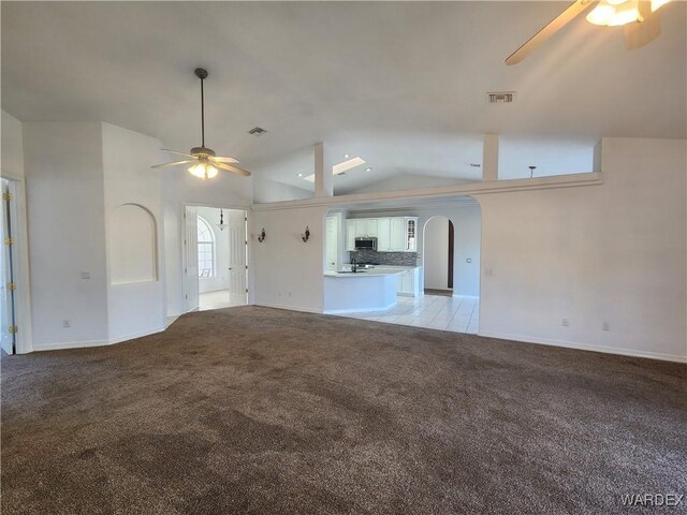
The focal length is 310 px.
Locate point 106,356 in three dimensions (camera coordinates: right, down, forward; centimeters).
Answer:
(-310, 130, 409)

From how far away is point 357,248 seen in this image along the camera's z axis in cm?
1012

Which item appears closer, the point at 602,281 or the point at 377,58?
the point at 377,58

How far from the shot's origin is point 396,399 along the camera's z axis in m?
2.98

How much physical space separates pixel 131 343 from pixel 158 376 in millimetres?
1548

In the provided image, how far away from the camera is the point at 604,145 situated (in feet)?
13.8

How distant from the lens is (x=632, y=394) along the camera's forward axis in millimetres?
3109

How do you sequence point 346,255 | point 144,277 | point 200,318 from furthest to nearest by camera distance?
1. point 346,255
2. point 200,318
3. point 144,277

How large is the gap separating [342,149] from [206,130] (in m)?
2.67

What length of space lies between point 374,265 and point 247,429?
7587 millimetres

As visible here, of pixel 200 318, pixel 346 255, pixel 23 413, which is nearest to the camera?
pixel 23 413

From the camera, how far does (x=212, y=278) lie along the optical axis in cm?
997

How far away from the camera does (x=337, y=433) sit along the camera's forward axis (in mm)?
2438

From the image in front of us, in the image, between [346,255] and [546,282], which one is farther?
[346,255]

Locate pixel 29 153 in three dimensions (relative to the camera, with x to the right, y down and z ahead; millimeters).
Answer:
(-4220, -1392, 4195)

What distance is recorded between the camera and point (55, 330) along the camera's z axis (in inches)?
173

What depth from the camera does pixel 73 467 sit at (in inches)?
81.9

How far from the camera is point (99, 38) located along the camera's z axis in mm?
2977

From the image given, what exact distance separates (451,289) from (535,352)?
621cm

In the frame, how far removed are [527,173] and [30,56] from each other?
8063 millimetres

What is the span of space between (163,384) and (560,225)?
217 inches

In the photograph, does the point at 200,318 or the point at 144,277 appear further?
the point at 200,318

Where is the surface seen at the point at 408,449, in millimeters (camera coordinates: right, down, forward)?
(470, 1386, 2258)
